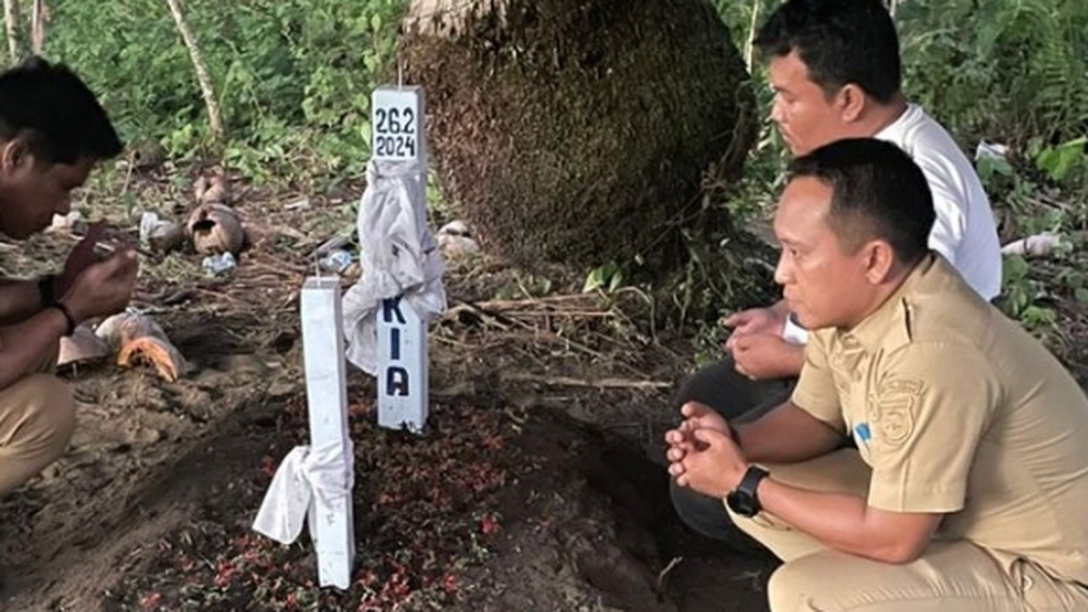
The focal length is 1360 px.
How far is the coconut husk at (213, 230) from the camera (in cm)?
514.1
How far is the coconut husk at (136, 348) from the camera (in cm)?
420.7
